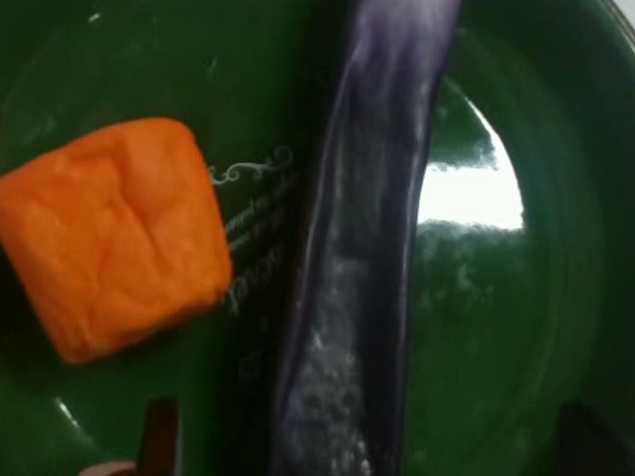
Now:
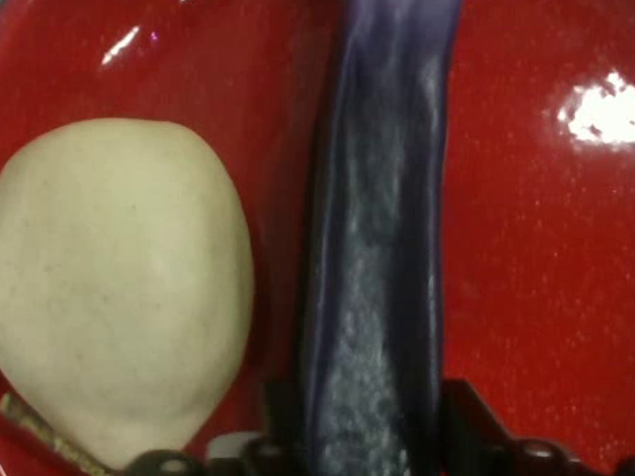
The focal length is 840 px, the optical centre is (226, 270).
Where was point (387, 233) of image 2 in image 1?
moved
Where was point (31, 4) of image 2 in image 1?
out of view
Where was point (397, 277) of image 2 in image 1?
moved
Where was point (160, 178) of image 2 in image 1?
out of view
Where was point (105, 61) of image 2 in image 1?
out of view
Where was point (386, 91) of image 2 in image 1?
moved
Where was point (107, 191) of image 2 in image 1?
out of view
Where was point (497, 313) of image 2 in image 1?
out of view
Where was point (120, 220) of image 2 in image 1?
out of view
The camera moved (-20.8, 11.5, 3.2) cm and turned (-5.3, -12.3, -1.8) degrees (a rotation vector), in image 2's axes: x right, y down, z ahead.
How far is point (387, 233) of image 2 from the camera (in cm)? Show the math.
Match in image 1: it moved, so can't triangulate
Depth by eye ≈ 17.9 cm
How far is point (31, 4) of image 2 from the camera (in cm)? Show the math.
Match in image 1: out of view, so can't triangulate
Depth by eye ≈ 23.1 cm
